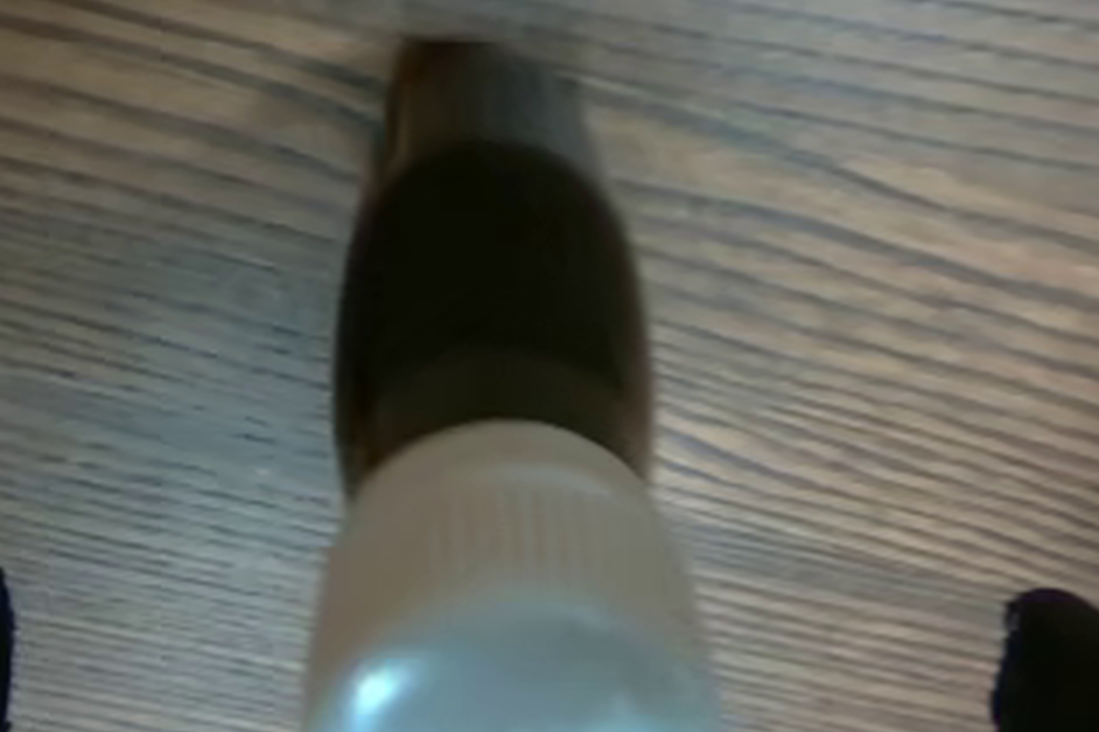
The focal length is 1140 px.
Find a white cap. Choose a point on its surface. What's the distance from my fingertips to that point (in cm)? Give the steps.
Where the fingertips would meet: at (489, 630), depth ~ 9.5 cm
White cap: at (516, 726), depth ~ 7.5 cm
Ahead = object depth - fingertip depth = 7.5 - 9.5 = -2.0 cm
Right of the fingertips ~ 0.2 cm
Down from the fingertips ~ -0.1 cm
Total distance = sqrt(ahead**2 + right**2 + down**2) = sqrt((-2.0)**2 + 0.2**2 + (-0.1)**2) = 2.0 cm
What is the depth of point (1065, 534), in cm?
20.6
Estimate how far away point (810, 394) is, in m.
0.194
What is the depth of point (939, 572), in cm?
20.8
